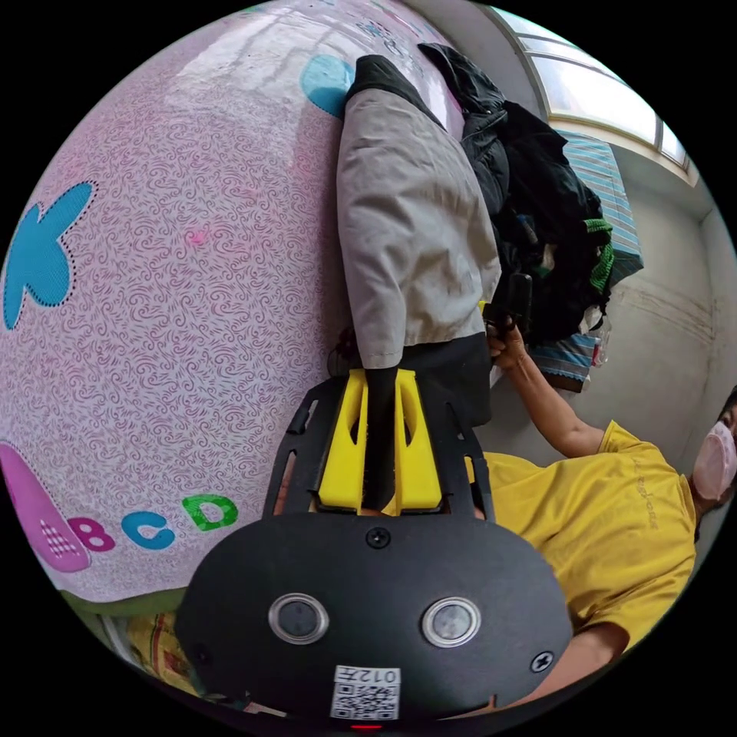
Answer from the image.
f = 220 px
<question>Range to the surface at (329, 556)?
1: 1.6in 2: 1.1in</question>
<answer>1: 1.6in</answer>
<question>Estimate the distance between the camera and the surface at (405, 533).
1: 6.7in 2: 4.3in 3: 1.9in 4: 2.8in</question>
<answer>3: 1.9in</answer>
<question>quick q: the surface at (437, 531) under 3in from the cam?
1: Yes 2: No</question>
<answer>1: Yes</answer>
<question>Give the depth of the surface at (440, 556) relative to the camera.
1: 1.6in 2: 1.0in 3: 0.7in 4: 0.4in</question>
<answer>1: 1.6in</answer>
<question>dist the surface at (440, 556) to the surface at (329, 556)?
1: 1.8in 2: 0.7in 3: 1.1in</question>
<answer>3: 1.1in</answer>
